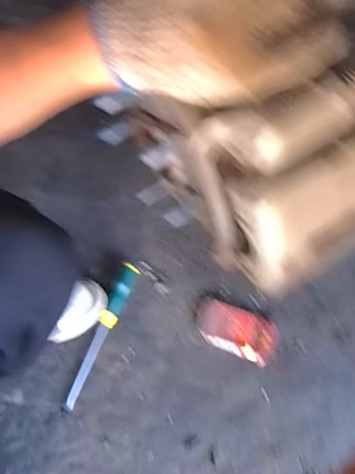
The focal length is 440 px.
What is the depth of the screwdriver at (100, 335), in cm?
71.6
